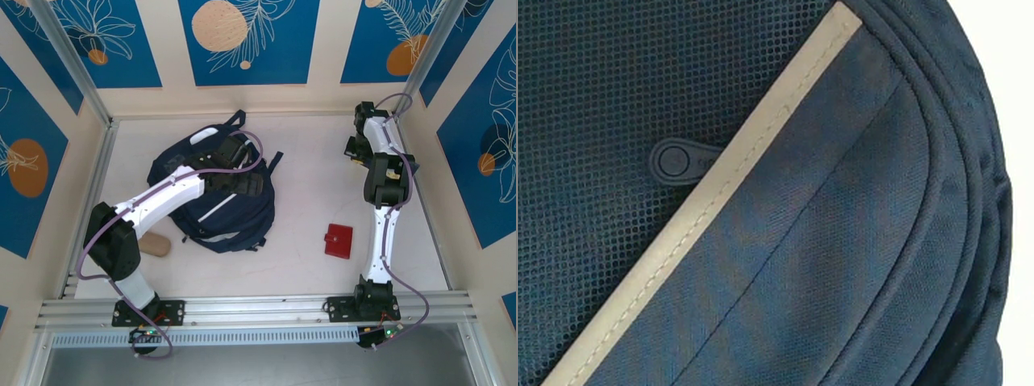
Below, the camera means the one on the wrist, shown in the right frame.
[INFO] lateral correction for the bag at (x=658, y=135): left
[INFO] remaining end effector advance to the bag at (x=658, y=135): 7 centimetres
